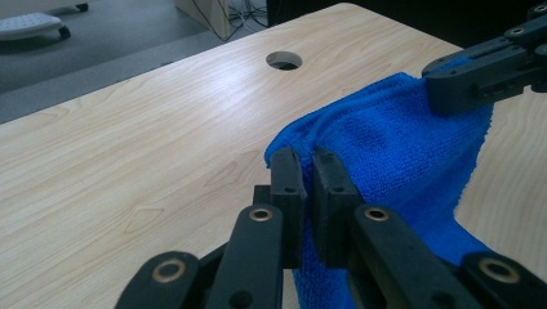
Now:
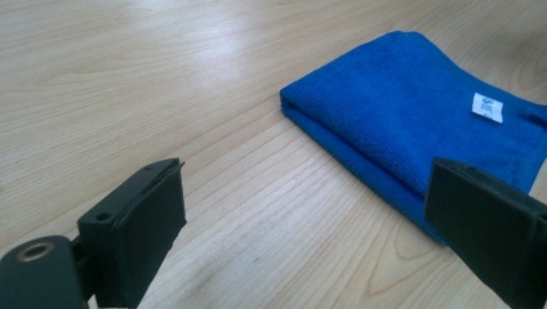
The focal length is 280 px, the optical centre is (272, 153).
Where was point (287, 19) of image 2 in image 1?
hidden
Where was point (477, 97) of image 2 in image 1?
out of view
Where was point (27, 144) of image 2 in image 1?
out of view
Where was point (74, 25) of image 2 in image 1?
[74, 253]
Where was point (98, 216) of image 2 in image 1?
on the gripper
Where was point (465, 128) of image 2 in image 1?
out of view
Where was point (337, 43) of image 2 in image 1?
hidden
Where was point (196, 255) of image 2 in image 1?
out of view
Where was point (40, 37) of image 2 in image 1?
[32, 287]
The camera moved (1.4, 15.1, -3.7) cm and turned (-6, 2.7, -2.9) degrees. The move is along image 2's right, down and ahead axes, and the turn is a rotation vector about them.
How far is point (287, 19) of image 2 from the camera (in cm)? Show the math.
Same point in image 1: hidden, so can't triangulate
Estimated depth ≈ 27.6 cm
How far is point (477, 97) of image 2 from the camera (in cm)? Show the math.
Same point in image 1: out of view, so can't triangulate
Estimated depth ≈ 22.2 cm
